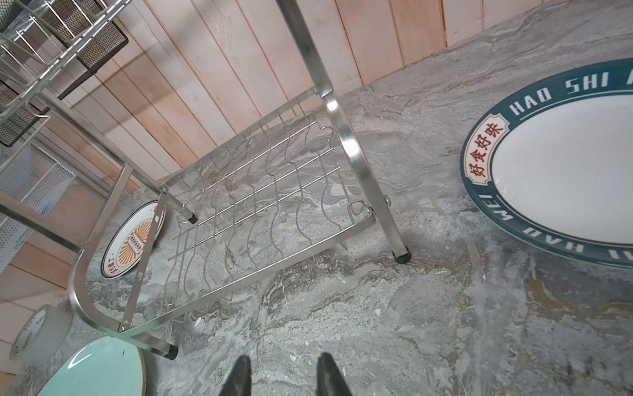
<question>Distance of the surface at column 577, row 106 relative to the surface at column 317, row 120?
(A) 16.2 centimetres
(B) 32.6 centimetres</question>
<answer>B</answer>
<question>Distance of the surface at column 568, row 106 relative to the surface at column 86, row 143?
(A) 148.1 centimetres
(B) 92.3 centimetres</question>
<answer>B</answer>
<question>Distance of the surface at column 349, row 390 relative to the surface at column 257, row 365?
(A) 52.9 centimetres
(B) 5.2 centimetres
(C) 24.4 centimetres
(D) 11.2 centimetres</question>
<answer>C</answer>
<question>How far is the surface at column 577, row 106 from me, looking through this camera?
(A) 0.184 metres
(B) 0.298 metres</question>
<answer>B</answer>
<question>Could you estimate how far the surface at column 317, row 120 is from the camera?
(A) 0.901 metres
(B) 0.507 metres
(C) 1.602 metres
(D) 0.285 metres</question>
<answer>B</answer>
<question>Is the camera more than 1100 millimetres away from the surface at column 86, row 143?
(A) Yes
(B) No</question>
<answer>B</answer>
